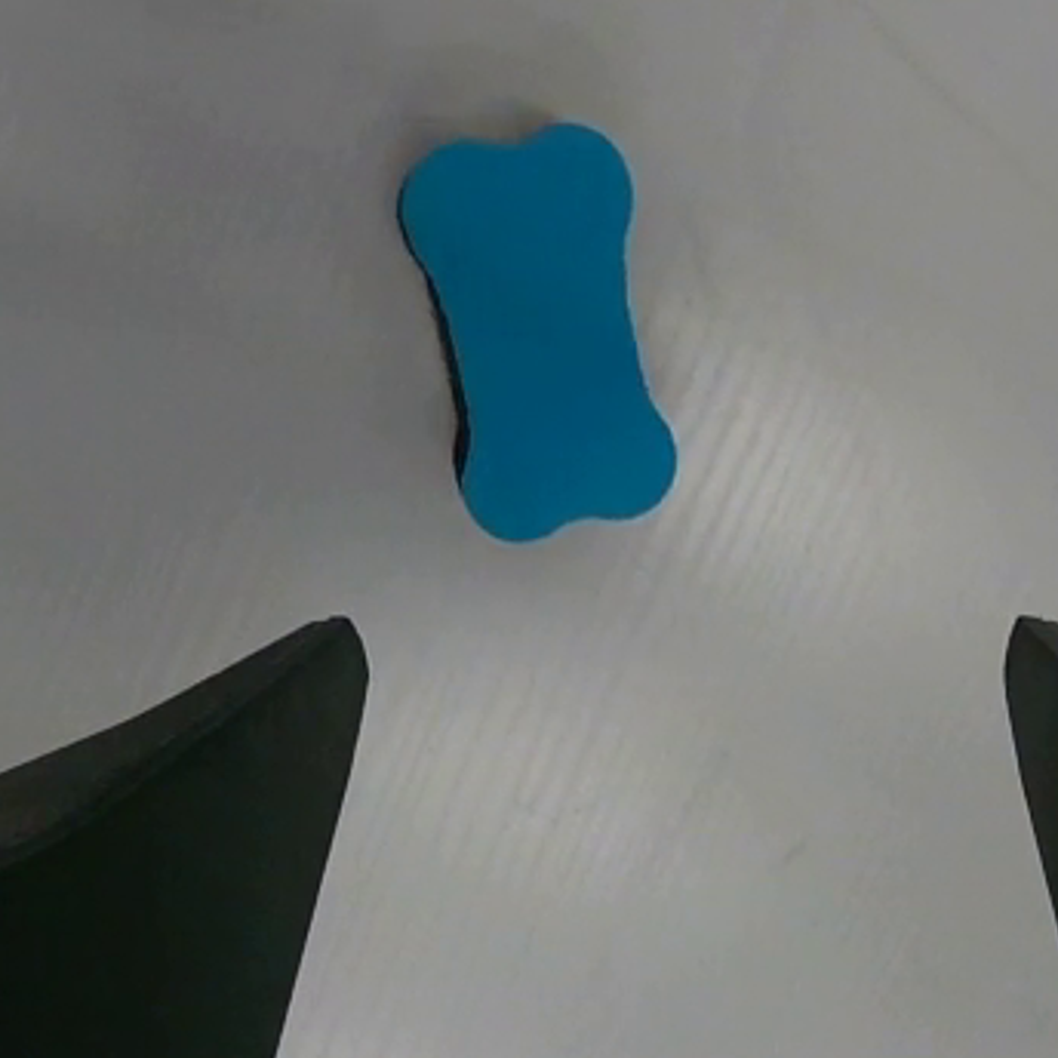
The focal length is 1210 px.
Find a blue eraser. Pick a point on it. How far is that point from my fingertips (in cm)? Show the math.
Where the fingertips would meet: pixel (678, 647), depth ≈ 14.9 cm
Blue eraser: pixel (518, 229), depth ≈ 20.9 cm
Ahead = object depth - fingertip depth = 20.9 - 14.9 = 6.0 cm
Right of the fingertips ≈ -2.9 cm
Down from the fingertips ≈ -6.6 cm
Straight-line distance = √(ahead² + right² + down²) = √(6.0² + (-2.9)² + (-6.6)²) = 9.4 cm
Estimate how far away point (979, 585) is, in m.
0.267
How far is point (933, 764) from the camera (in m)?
0.275
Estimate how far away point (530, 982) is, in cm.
26.2
